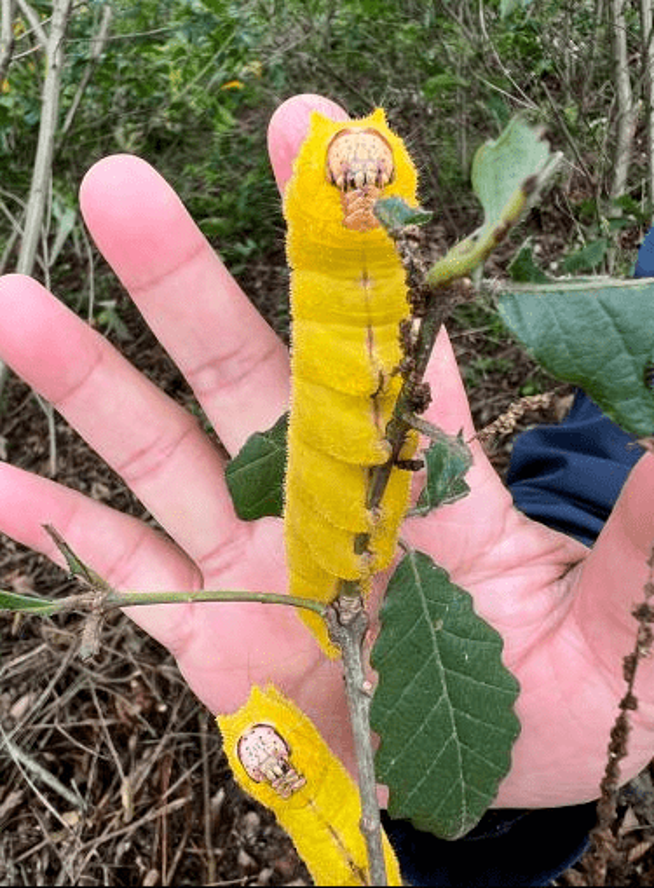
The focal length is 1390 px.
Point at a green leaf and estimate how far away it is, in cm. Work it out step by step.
Position in the image: (438, 702)
Endpoints: (421, 552), (452, 838)
Size in pixels = √((452 - 421)² + (838 - 552)²) = 288 px
Actual size ≈ 6.1 cm
Distance from the camera = focal length · actual size / size in pixels = 1390 · 6.1 / 288 = 29.4 cm
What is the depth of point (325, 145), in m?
0.251
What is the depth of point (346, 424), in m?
0.264
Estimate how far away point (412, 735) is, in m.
0.291
